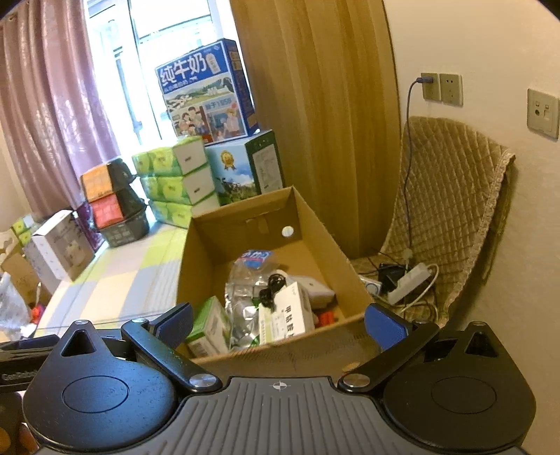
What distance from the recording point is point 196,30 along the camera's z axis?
153.9cm

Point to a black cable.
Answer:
(271, 287)

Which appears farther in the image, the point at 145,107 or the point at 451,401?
the point at 145,107

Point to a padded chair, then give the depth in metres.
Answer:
(445, 210), 0.617 metres

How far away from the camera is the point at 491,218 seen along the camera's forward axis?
0.453 meters

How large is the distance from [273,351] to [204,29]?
2.343 m

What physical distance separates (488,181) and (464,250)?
196mm

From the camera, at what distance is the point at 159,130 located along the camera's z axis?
1568 mm

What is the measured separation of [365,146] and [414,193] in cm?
23.7

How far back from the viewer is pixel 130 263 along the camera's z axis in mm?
651

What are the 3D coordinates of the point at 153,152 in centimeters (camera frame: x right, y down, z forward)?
(-33.5, -23.8, 61.2)

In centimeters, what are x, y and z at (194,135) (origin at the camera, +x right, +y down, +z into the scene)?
(-23.9, -29.8, 66.5)

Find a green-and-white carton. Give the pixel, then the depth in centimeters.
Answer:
[210, 327], 29.6 centimeters

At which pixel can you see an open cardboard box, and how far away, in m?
(315, 224), 0.408 m

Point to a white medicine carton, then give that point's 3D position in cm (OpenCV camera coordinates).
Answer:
[292, 313], at (1.7, 9.0, 32.4)

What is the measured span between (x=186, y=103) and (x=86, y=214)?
0.487 m

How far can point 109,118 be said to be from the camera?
4.077 ft

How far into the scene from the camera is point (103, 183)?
627 mm

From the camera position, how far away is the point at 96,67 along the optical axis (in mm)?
1054

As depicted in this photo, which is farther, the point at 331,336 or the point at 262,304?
the point at 262,304

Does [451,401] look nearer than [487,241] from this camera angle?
Yes

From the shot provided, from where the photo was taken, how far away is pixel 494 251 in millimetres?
518

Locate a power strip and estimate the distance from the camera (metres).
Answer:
(410, 282), 0.702 metres
